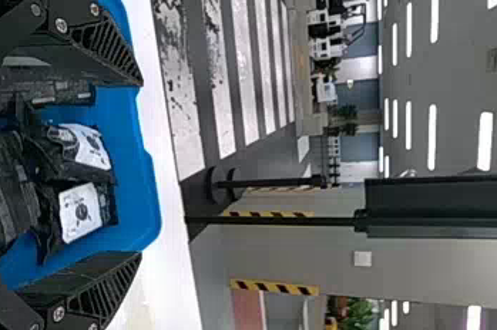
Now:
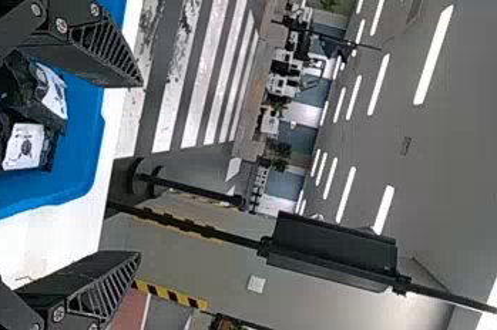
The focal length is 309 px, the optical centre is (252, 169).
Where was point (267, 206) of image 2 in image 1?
[348, 174]
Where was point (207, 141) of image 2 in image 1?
[269, 130]
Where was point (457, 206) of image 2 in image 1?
out of view
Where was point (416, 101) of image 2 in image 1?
[491, 3]
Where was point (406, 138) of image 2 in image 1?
[491, 51]
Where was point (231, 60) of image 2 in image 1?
[266, 42]
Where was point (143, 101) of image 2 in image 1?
[196, 114]
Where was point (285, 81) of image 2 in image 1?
[328, 42]
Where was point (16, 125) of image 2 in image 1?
[62, 195]
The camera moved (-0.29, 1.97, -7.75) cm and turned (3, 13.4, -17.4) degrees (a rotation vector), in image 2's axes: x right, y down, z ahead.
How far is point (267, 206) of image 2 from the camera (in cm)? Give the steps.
Match in image 1: (348, 174)
Lens distortion: small
Without the rotation = (348, 174) rotated by (-3, -13.4, 17.4) degrees = (266, 206)
Shift in x = 266 - 267 = -1 px, too small to triangulate
Depth by eye ≈ 1234.7 cm
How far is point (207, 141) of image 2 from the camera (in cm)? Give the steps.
Match in image 1: (269, 130)
Lens distortion: small
Without the rotation = (269, 130) rotated by (-3, -13.4, 17.4) degrees = (206, 142)
Shift in x = 206 - 207 = -1 px, too small to triangulate
Depth by eye ≈ 455.1 cm
